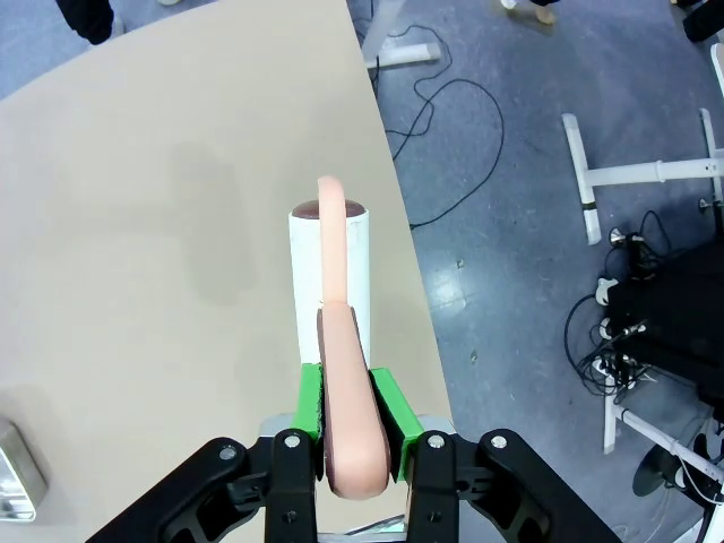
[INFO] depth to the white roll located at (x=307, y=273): 20 centimetres.
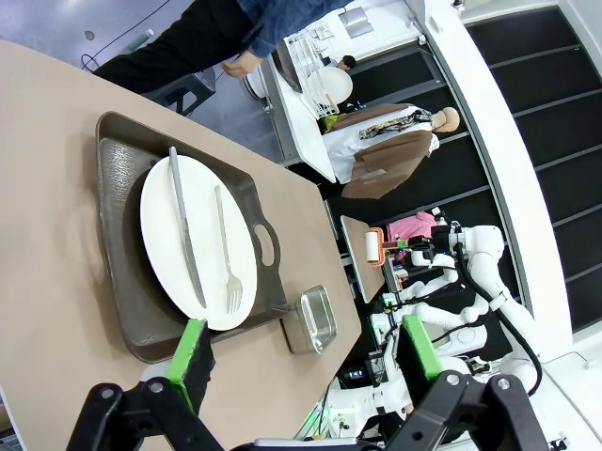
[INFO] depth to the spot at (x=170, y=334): 37 centimetres.
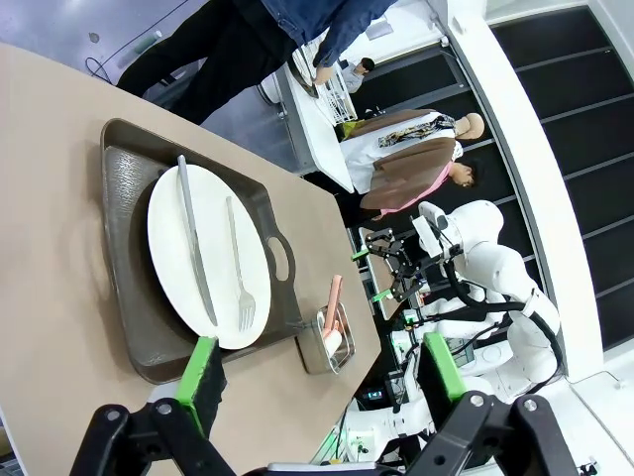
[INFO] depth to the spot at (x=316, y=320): 63 centimetres.
